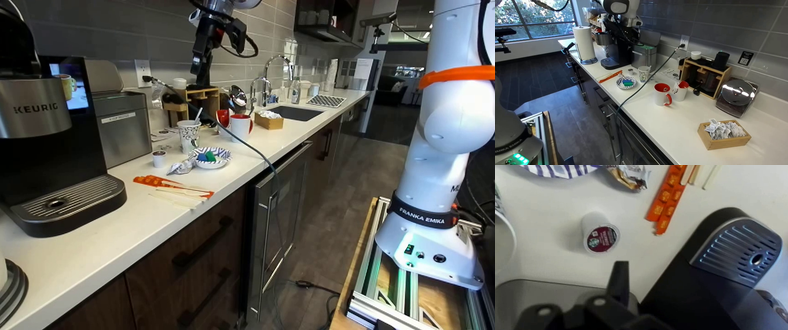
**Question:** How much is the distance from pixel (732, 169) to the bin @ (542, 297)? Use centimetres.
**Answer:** I get 33.7 cm.

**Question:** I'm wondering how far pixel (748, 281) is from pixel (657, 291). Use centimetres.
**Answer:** They're about 18.9 cm apart.

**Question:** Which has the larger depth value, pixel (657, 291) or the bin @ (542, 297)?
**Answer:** I'd go with pixel (657, 291).

